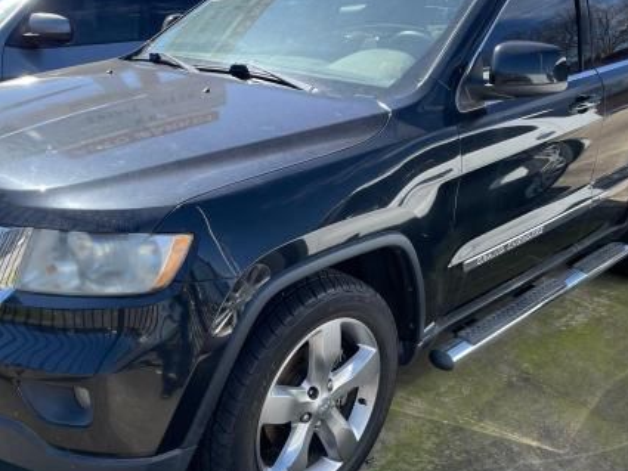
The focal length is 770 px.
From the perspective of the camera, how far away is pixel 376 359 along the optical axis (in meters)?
2.63

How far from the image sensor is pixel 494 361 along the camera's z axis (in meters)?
3.68

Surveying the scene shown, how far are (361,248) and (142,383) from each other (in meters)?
0.80

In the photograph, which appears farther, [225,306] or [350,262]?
[350,262]

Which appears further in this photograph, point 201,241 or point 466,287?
point 466,287

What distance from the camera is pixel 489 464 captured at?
2.91 m

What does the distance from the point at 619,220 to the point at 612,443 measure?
1.57 m

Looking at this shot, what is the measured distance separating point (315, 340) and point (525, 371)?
5.24 ft

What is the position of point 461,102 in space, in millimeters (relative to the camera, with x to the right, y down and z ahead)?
(526, -475, 2776)

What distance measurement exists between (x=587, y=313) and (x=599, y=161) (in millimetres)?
952

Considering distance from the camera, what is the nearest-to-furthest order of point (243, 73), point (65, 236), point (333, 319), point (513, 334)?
point (65, 236), point (333, 319), point (243, 73), point (513, 334)

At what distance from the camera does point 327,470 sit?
258 centimetres

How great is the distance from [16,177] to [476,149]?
1.60 m

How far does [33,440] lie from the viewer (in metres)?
2.01

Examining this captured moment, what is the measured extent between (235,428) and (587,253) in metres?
2.64

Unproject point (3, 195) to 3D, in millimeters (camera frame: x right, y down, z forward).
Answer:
(-812, -104, 1985)

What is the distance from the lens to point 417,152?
2574 millimetres

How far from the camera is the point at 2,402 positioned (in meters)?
2.00

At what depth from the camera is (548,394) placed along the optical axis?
11.2 ft

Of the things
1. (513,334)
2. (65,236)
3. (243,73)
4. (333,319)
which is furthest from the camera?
(513,334)

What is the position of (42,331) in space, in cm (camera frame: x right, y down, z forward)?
(-68, 24, 191)

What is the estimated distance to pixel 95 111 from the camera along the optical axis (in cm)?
254
